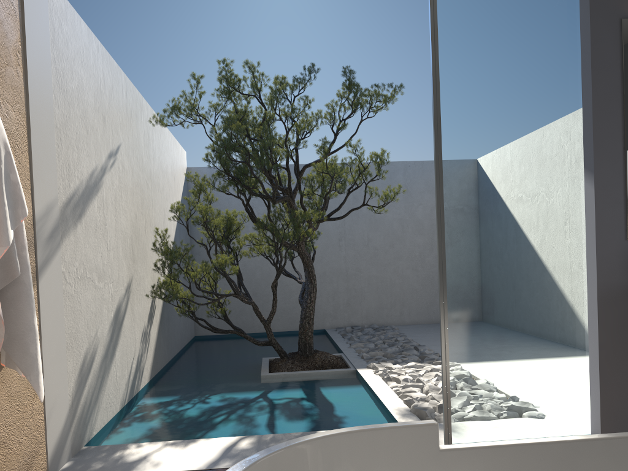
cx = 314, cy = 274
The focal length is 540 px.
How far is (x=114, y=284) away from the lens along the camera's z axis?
4.47 meters

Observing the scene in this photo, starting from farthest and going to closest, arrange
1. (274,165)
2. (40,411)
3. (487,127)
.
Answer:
(274,165)
(487,127)
(40,411)

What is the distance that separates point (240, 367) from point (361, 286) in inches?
130

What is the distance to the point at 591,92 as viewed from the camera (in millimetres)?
3120

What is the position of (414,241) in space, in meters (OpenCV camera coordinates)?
(1.69, -0.55, 9.14)

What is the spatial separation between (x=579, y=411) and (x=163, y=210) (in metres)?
5.13

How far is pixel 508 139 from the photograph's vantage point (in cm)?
320

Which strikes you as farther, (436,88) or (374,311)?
(374,311)

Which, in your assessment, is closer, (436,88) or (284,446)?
(284,446)

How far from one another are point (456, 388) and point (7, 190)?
2.59 m

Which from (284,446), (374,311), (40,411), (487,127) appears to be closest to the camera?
(284,446)

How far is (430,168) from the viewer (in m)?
9.13

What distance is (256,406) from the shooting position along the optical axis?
4611mm

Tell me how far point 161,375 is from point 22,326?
3701 millimetres

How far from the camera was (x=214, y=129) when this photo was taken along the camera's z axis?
17.0ft

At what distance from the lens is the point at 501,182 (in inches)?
126

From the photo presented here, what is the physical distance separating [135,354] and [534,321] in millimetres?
3510

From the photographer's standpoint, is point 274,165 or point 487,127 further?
point 274,165

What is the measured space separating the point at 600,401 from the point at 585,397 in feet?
0.39

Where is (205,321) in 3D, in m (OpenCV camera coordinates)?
(-1.23, 0.53, 6.11)

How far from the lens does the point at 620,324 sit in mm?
3167

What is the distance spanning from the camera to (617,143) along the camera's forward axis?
10.3 ft

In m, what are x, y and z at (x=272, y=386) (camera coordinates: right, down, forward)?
(-0.40, 1.09, 5.30)
